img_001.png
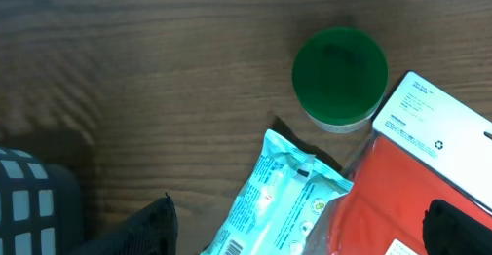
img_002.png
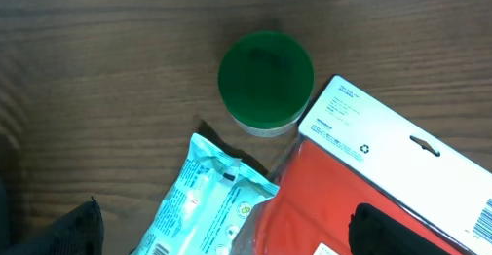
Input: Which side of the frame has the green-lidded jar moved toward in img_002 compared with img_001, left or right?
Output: left
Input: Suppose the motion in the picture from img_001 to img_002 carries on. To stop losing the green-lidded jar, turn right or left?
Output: left
